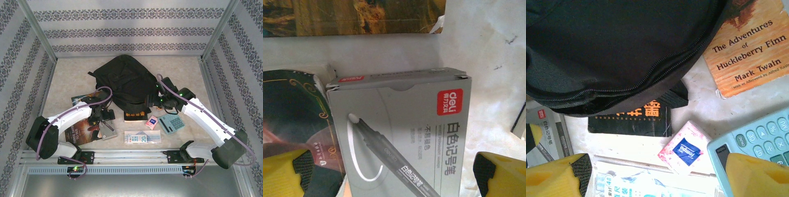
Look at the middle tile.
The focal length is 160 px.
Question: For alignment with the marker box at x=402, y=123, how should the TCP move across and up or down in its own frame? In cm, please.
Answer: 0.6 cm to the right, 1.6 cm up.

